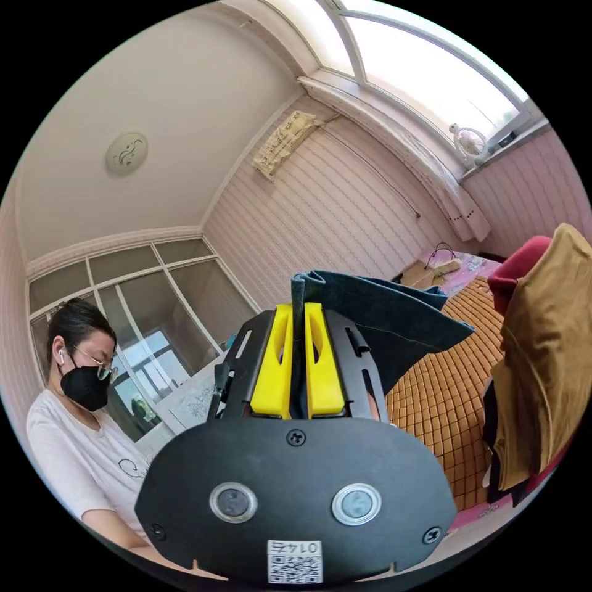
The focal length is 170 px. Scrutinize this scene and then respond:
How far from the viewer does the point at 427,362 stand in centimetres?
40.7

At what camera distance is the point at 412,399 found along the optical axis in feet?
1.123
